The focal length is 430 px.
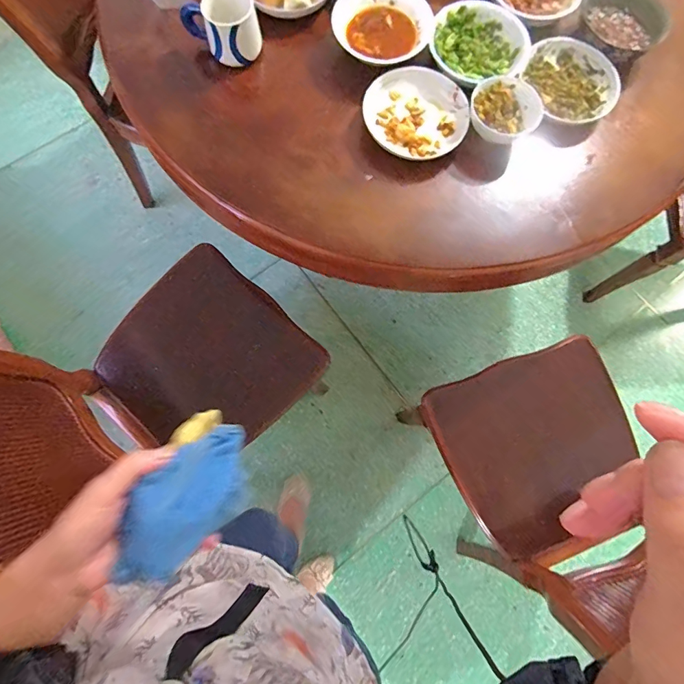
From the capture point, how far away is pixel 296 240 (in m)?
0.76

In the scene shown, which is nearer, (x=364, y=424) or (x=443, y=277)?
(x=443, y=277)

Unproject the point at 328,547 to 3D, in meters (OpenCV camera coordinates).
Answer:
(-0.041, 0.630, 1.323)

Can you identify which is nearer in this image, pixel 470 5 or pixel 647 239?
pixel 470 5

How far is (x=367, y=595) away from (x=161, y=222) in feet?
4.61

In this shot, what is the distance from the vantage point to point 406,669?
1281 mm

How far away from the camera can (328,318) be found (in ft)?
4.91

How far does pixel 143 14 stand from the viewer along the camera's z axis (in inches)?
31.12

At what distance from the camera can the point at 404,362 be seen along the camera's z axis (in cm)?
145.5

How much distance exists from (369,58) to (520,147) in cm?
31.2

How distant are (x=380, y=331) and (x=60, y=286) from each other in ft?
3.55

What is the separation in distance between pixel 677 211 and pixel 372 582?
1373 mm

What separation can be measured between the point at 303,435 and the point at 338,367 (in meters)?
0.25

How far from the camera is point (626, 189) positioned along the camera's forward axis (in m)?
0.76

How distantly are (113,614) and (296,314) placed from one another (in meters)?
1.06

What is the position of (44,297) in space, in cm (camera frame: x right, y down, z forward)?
(-97.8, -14.6, 141.9)

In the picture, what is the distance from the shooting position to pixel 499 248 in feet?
2.35

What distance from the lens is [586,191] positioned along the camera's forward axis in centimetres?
75.9

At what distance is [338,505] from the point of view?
135.3 centimetres

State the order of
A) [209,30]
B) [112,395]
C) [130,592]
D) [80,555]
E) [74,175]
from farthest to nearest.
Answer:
[74,175]
[112,395]
[209,30]
[130,592]
[80,555]

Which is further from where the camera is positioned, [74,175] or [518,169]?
[74,175]

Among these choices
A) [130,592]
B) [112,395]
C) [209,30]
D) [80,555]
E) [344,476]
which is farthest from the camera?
[344,476]

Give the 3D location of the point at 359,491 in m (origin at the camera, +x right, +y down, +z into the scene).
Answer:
(0.056, 0.476, 1.375)
